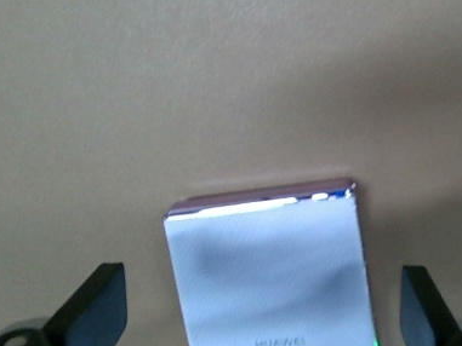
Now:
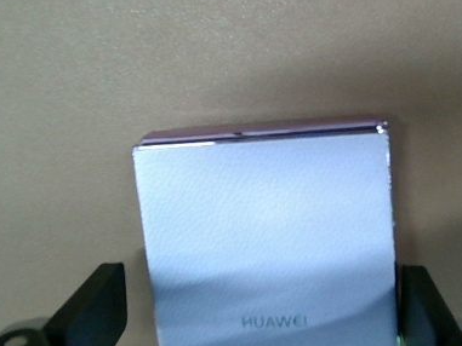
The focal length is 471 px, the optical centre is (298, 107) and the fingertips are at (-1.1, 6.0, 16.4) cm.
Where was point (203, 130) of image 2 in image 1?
[215, 199]
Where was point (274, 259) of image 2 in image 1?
[276, 296]
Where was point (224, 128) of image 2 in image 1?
[232, 197]
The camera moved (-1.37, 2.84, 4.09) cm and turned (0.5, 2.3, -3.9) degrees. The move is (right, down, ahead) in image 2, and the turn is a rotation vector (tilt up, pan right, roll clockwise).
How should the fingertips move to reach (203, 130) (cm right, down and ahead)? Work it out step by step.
Same point in image 1: (215, 199)
Lens distortion: small
With the camera's turn undone = (215, 199) rotated by (-0.5, -2.3, 3.9) degrees = (189, 197)
Shift in y = 197 − 130 = 67 px
Pixels from centre = 197 − 107 = 90 px
Depth = (focal length × move down − pixels from centre × move ahead) ÷ shift = (471 × 2.84 − 90 × 4.09) ÷ 67 = (1337.64 − 368.1) ÷ 67 = 969.54 ÷ 67 = 14.5 cm
Right of the camera = (x − centre x) × depth ÷ focal length = (203 − 298) × 14.5 ÷ 471 = -2.9 cm
Down from the camera = (y − centre y) × depth ÷ focal length = (130 − 107) × 14.5 ÷ 471 = 0.7 cm
From the fingertips = (right, down, depth) − fingertips = (-2.9, 0.7, 14.5) − (-1.1, 6.0, 16.4) = (-1.8, -5.3, -1.9) cm
Between the fingers? no
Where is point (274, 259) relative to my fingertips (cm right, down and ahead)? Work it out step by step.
Same point in image 1: (276, 296)
Lens distortion: small
With the camera's turn undone = (276, 296) rotated by (-0.5, -2.3, 3.9) degrees = (244, 299)
Shift in y = 299 − 259 = 40 px
Pixels from centre = 299 − 107 = 192 px
Depth = (focal length × move down − pixels from centre × move ahead) ÷ shift = (471 × 2.84 − 192 × 4.09) ÷ 40 = (1337.64 − 785.28) ÷ 40 = 552.36 ÷ 40 = 13.8 cm
Right of the camera = (x − centre x) × depth ÷ focal length = (274 − 298) × 13.8 ÷ 471 = -0.7 cm
Down from the camera = (y − centre y) × depth ÷ focal length = (259 − 107) × 13.8 ÷ 471 = 4.5 cm
From the fingertips = (right, down, depth) − fingertips = (-0.7, 4.5, 13.8) − (-1.1, 6.0, 16.4) = (0.4, -1.5, -2.6) cm
Between the fingers? maybe
